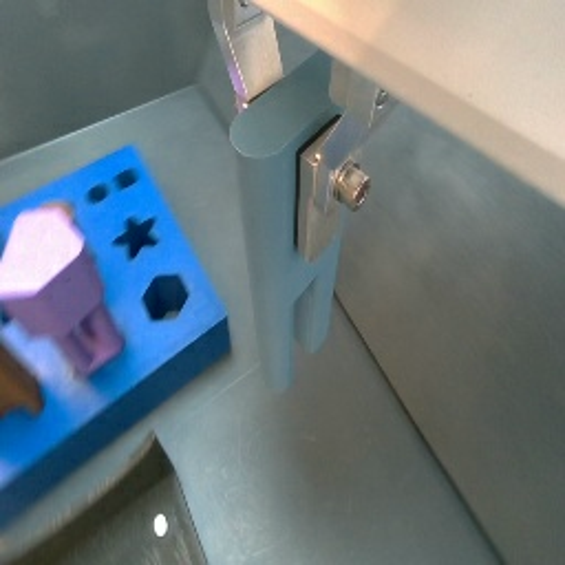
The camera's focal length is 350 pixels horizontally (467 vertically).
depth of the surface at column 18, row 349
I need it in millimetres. around 298 mm
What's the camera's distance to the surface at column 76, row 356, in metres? around 0.269 m
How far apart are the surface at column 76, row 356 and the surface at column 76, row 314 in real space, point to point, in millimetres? around 46 mm
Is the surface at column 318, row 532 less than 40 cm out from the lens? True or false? true
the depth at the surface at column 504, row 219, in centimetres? around 28.9 cm
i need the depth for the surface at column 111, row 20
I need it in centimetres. around 47.3 cm
